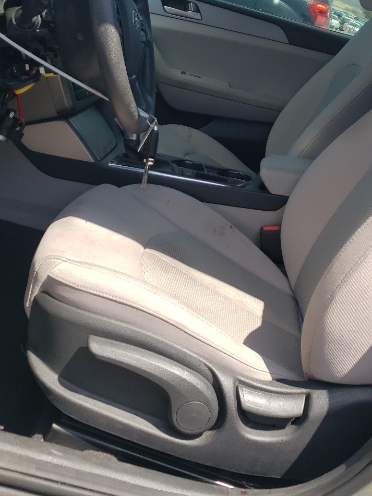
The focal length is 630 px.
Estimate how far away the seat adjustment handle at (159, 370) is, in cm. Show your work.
Opposite edges: (90, 335), (201, 433)
Real span ≈ 23.3 cm
Span in the image = sqrt((201 - 90)^2 + (433 - 335)^2) = 148 px
Depth = focal length * real span / span in the image = 630 * 23.3 / 148 = 99.2 cm
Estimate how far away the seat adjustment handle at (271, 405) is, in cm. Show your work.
Opposite edges: (239, 402), (303, 411)
Real span ≈ 10.3 cm
Span in the image = sqrt((303 - 239)^2 + (411 - 402)^2) = 65 px
Depth = focal length * real span / span in the image = 630 * 10.3 / 65 = 99.8 cm
